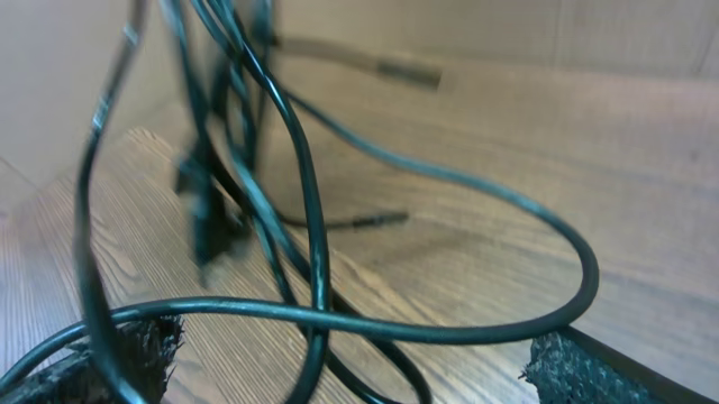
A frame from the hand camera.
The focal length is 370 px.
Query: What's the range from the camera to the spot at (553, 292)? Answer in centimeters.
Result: 28.1 centimeters
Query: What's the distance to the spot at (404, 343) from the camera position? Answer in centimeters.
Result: 29.1 centimeters
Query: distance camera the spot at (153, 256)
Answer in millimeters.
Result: 467 millimeters
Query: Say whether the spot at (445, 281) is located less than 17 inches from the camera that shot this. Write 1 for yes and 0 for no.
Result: 1
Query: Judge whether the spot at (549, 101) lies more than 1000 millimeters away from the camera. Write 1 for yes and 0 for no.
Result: 0
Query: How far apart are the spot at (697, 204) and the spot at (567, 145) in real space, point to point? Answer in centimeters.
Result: 11.8 centimeters
